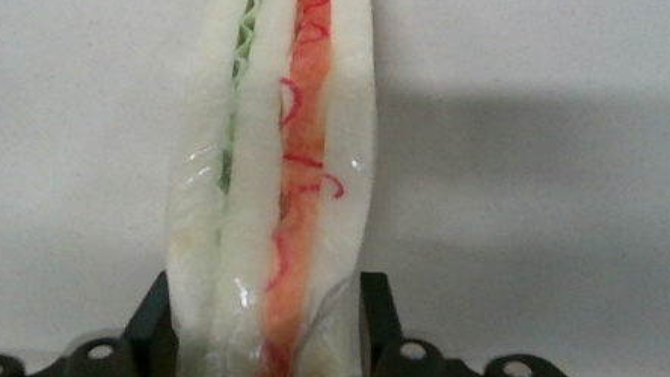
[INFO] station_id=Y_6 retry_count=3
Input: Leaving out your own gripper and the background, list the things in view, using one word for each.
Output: Sandwich
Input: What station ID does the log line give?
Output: Y_6
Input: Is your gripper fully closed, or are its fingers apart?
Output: Open, fingers apart
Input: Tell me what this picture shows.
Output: A wrapped white-bread sandwich with green and orange-red fillings sits between two black gripper fingers against a plain pale background.
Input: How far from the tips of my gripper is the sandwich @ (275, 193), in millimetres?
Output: 38 millimeters.
